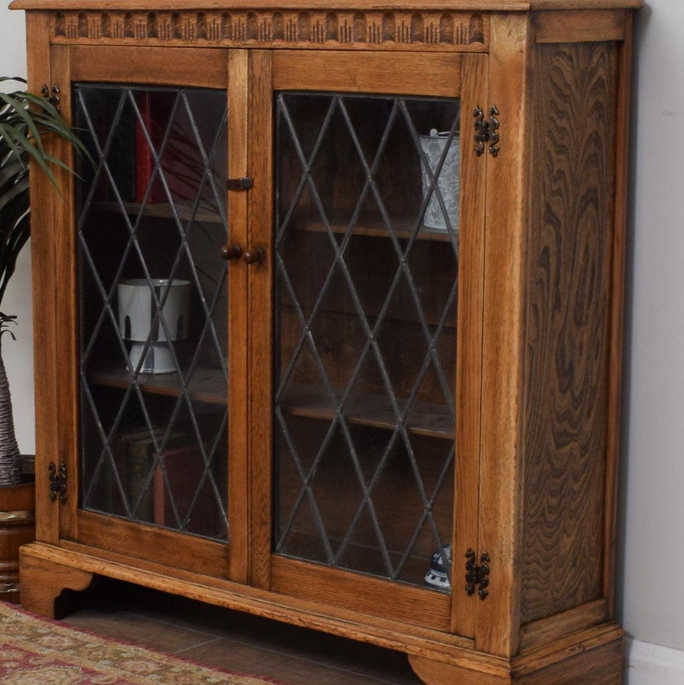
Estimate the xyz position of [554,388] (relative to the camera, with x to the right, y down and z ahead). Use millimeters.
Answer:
(377, 81, 2668)

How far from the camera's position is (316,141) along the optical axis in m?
2.74

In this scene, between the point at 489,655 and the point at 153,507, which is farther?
the point at 153,507

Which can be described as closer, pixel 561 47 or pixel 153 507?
pixel 561 47

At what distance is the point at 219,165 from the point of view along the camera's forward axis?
2.89 meters

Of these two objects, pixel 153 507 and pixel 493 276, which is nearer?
pixel 493 276

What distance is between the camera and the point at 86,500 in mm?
3227

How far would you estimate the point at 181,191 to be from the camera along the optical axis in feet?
9.69

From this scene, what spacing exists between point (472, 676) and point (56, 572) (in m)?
1.05

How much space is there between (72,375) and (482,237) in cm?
106

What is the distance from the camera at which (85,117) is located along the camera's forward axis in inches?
122

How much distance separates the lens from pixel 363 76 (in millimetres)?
2658

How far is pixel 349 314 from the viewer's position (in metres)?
2.75

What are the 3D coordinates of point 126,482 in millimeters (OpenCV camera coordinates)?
(-453, 295, 3147)

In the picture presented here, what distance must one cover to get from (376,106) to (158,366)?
0.76m

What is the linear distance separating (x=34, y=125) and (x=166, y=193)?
319 mm

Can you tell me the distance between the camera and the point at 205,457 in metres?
3.01

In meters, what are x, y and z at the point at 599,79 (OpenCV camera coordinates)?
(0.46, -0.47, 2.69)

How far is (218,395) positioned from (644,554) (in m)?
0.88

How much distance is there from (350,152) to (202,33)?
1.36ft

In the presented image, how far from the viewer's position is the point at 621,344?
2.81 metres
